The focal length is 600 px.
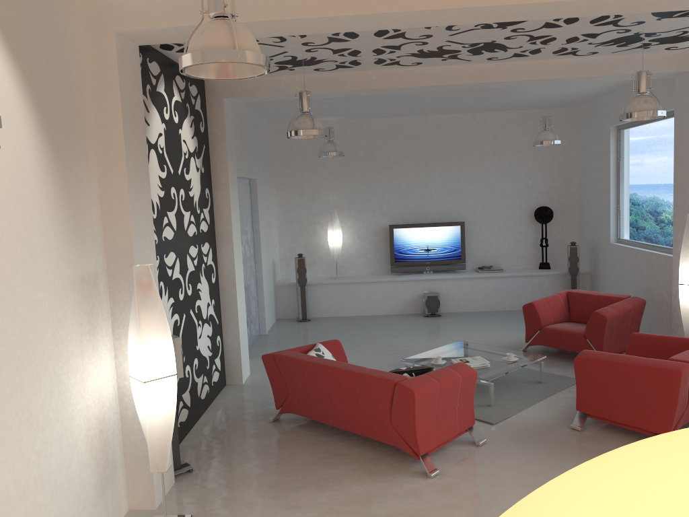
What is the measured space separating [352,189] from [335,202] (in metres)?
0.41

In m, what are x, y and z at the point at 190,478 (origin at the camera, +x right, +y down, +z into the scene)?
(-1.22, 1.73, 4.70)

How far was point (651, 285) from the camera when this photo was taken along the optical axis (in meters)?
8.02

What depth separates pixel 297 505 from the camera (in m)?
4.22

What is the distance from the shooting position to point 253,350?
857 centimetres

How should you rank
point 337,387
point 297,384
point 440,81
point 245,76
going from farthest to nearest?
point 440,81, point 297,384, point 337,387, point 245,76

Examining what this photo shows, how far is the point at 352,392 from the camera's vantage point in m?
4.89

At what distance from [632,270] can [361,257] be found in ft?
15.1

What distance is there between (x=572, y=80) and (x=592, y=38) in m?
1.08

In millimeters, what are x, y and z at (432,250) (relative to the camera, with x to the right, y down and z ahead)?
(1589, -140, 10797)

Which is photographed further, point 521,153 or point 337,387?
point 521,153

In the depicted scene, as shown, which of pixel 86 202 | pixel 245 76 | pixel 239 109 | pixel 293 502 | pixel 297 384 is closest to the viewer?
pixel 245 76

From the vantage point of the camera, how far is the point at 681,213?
675 cm

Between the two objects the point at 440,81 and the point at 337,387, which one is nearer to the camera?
the point at 337,387

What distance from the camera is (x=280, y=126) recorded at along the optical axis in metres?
10.9

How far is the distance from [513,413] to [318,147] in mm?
6644

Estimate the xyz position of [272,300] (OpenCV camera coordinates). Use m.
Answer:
(-1.24, 0.72, 10.25)

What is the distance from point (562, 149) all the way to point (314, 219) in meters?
4.66

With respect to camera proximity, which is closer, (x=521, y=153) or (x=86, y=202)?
(x=86, y=202)

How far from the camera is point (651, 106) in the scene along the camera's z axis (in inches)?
203

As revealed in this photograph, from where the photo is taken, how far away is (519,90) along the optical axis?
27.7 ft

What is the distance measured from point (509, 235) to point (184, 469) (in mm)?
7796

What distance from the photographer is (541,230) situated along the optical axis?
10.9 m
